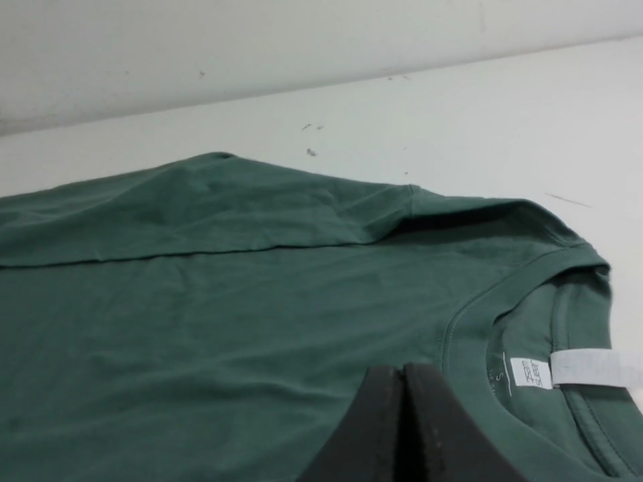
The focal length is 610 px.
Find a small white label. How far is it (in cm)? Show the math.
Location: (532, 373)
Endpoints: (512, 371), (551, 375)
Apparent size = √((551 - 512)² + (375 - 371)²) = 39 px
True size ≈ 1.9 cm
Distance = focal length × true size / apparent size = 610 × 1.9 / 39 = 29.7 cm
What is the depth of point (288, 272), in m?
0.408
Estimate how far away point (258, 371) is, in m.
0.331
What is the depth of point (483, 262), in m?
0.403
